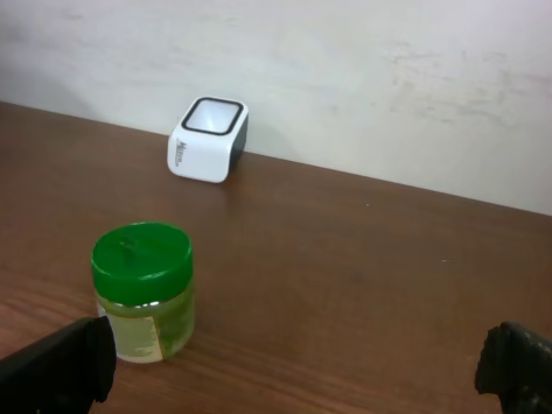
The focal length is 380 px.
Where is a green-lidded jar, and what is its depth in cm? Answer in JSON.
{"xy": [141, 254], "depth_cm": 25.5}
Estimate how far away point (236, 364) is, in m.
0.289
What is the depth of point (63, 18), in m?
0.625
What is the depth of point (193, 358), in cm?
28.9
